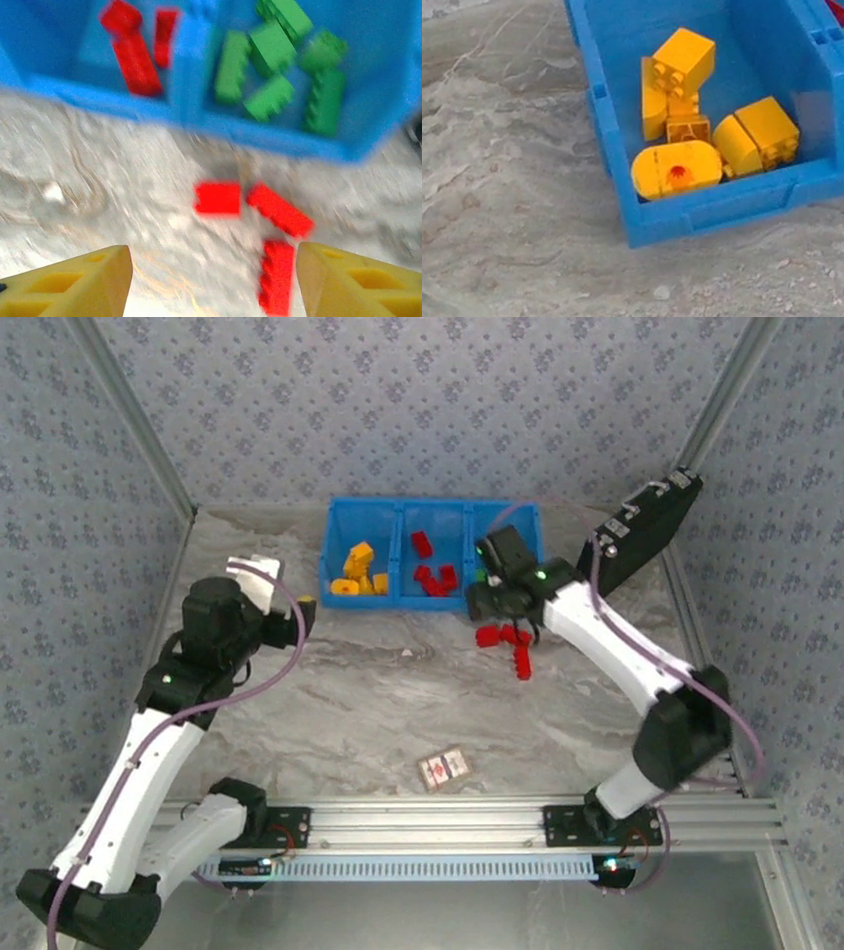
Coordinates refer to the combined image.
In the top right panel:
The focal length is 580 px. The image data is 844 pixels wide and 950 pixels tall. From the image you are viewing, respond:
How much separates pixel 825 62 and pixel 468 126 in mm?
301

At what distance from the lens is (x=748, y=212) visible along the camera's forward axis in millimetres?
387

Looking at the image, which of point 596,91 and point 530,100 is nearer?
point 596,91

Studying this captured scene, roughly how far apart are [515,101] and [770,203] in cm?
24.3

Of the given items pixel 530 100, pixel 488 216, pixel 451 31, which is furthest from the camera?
pixel 451 31

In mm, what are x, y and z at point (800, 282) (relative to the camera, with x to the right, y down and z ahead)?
(112, 82, 390)

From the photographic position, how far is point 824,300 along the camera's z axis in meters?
0.382

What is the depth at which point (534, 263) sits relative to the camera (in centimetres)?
41.6

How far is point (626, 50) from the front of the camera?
0.515 metres

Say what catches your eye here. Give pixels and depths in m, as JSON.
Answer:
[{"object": "bin", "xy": [725, 213], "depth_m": 0.379}]

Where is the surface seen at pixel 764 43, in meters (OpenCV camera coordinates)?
(0.102, -0.090, 0.443)

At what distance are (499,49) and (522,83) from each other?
5.5cm

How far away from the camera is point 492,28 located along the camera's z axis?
22.10 inches

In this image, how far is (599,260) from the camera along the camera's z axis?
1.353ft

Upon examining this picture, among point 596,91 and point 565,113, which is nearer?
point 596,91

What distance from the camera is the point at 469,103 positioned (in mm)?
508

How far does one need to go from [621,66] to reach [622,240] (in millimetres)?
164

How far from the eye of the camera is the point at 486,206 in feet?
1.466
